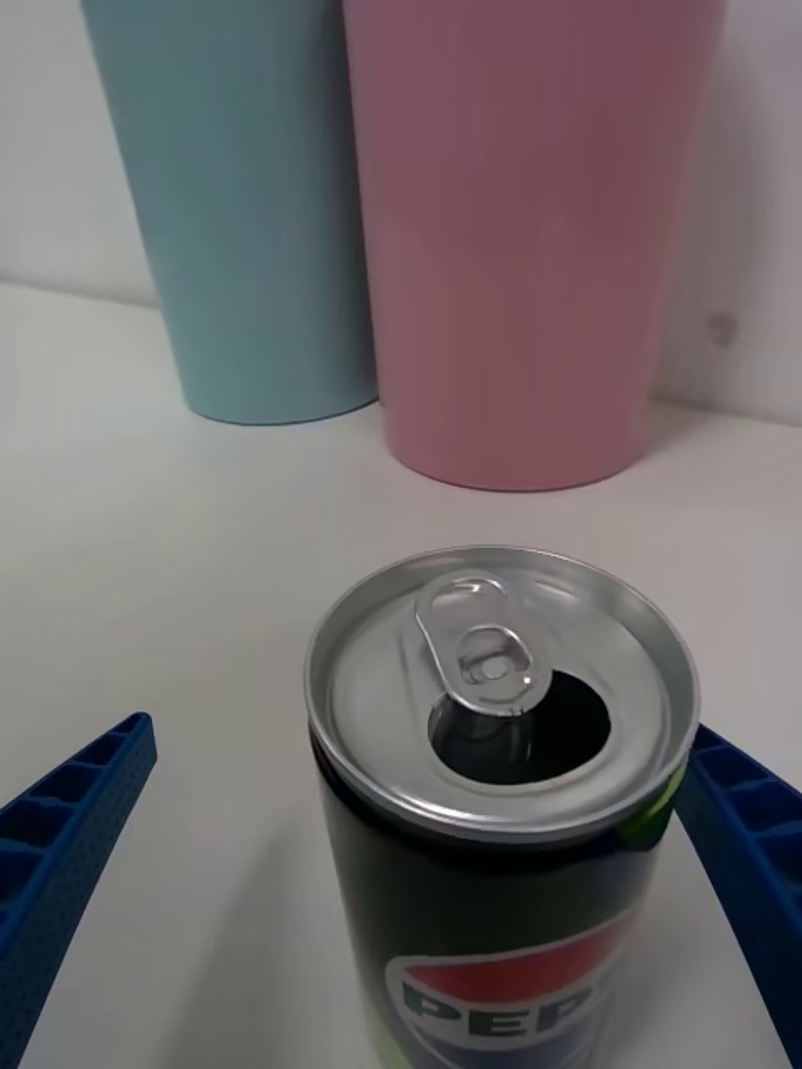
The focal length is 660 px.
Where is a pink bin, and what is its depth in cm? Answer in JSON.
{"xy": [522, 209], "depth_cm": 25.7}
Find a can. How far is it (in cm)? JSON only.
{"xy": [466, 871], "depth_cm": 7.4}
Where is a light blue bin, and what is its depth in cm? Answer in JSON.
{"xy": [241, 161], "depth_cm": 32.6}
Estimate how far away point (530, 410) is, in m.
0.30
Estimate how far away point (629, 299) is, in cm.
28.4
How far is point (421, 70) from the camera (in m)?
0.24
